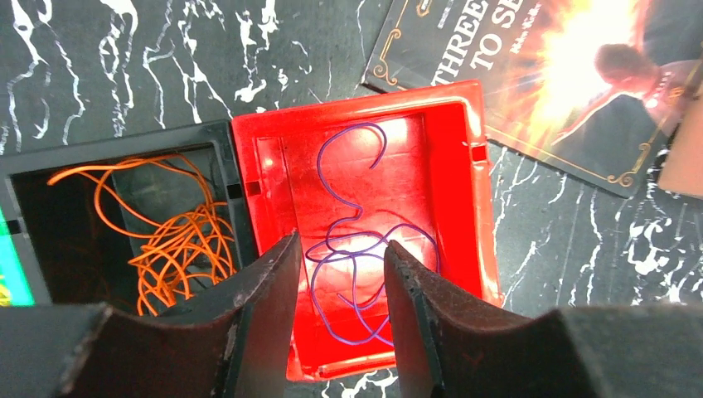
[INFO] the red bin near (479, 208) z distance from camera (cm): 18.0
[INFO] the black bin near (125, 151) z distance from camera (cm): 17.0
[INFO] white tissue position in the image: White tissue not visible
